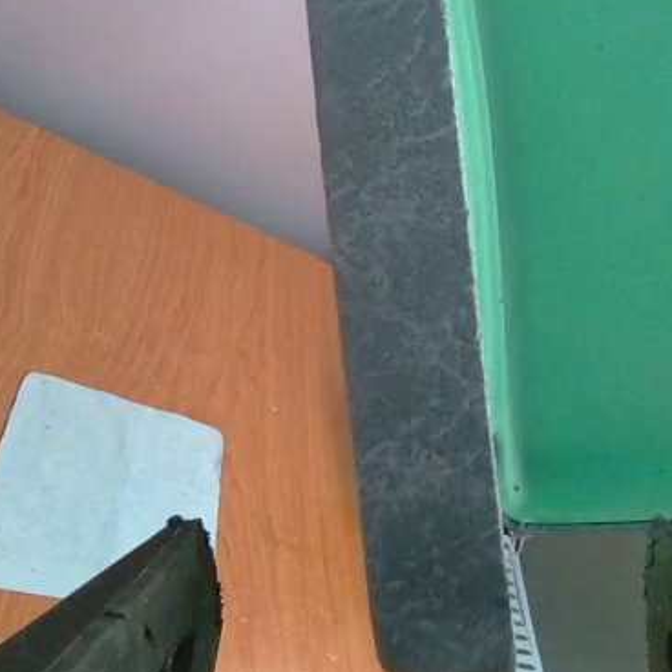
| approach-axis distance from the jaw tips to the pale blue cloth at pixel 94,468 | 27.5 cm. |
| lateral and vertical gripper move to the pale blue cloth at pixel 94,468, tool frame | Left 20.1 cm, down 19.8 cm. |
